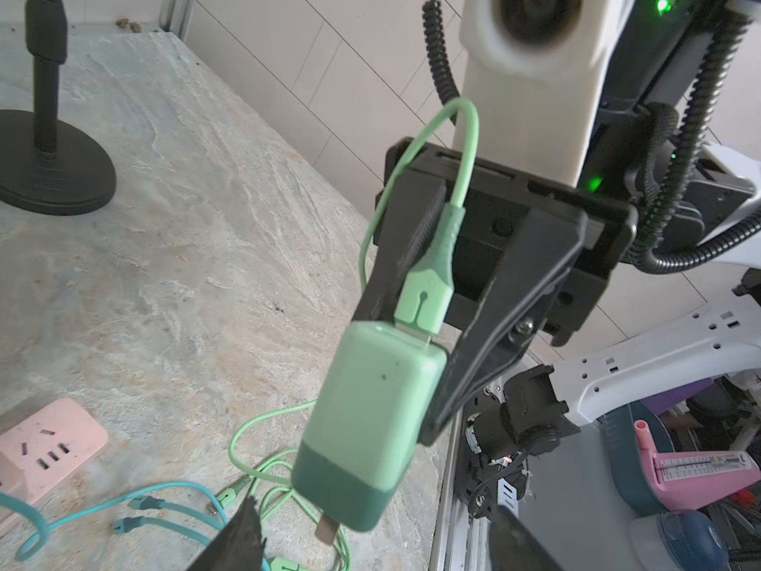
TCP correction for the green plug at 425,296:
Right: 1.5 cm, up: 4.3 cm
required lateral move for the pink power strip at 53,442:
Left
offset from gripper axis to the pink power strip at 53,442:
Left: 21.4 cm, down: 9.3 cm
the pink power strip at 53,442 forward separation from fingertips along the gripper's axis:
11.6 cm
